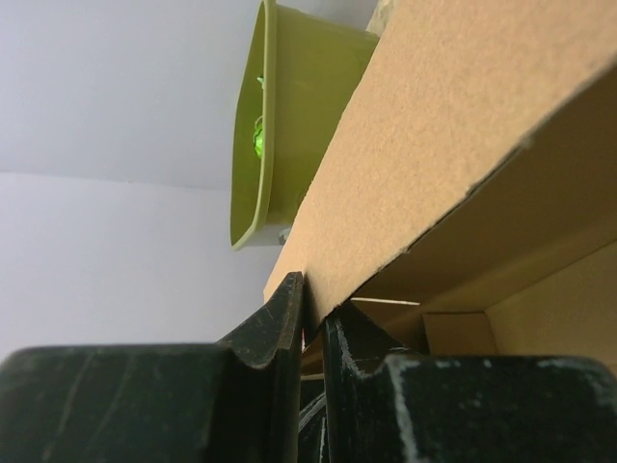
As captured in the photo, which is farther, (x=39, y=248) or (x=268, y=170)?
(x=39, y=248)

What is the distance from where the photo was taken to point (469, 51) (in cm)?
7.5

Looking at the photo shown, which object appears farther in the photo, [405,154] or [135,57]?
[135,57]

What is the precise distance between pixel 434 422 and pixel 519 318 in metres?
0.272

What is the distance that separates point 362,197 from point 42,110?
76.4 cm

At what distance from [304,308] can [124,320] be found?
73.4 centimetres

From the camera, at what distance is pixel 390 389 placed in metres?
0.040

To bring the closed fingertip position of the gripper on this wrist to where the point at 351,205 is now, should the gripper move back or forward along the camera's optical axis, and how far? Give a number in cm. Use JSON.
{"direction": "back", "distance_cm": 3.0}

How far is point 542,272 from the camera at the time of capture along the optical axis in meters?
0.233

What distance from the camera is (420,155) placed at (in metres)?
0.086

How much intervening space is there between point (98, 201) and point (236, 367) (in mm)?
930

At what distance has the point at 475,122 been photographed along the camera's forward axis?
0.071 metres

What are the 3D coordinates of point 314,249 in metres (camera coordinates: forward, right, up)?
(0.144, -0.001, -0.004)

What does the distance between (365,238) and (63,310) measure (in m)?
0.815

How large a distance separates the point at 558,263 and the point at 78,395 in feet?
0.835

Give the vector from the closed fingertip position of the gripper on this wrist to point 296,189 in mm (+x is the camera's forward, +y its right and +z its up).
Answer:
(237, -19, 67)

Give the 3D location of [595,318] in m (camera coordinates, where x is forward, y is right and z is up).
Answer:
(0.216, 0.161, -0.047)

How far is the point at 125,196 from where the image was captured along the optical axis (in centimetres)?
85.8

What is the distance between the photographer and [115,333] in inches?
29.08

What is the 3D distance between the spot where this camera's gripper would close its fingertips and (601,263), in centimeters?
17.6

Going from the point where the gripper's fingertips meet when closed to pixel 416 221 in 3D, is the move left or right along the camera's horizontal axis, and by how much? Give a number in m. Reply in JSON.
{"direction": "right", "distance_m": 0.023}

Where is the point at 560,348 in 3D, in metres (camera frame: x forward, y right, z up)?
(0.234, 0.153, -0.069)

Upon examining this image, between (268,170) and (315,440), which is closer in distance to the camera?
(315,440)

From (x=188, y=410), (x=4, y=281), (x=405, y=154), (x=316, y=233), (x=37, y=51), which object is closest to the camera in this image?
(x=188, y=410)

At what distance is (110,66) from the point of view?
1.935 feet

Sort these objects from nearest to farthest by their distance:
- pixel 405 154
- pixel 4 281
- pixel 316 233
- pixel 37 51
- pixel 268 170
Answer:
pixel 405 154, pixel 316 233, pixel 268 170, pixel 37 51, pixel 4 281

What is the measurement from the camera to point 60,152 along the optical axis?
762 mm
